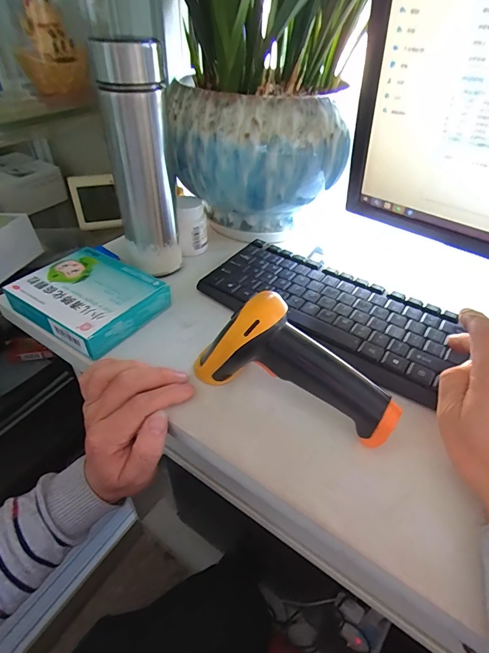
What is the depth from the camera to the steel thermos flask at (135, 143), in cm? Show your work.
Opposite edges: (123, 38), (162, 276)
True size across the line of sight ≈ 25.2 cm
Size in pixels = √((162 − 123)² + (276 − 38)²) = 241 px
Focal length ≈ 370 px
Depth = focal length × true size / size in pixels = 370 × 25.2 / 241 = 38.7 cm
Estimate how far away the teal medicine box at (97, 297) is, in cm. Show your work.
Opposite edges: (3, 287), (171, 301)
True size across the line of sight ≈ 17.7 cm
Size in pixels = √((171 − 3)² + (301 − 287)²) = 169 px
Depth = focal length × true size / size in pixels = 370 × 17.7 / 169 = 38.8 cm
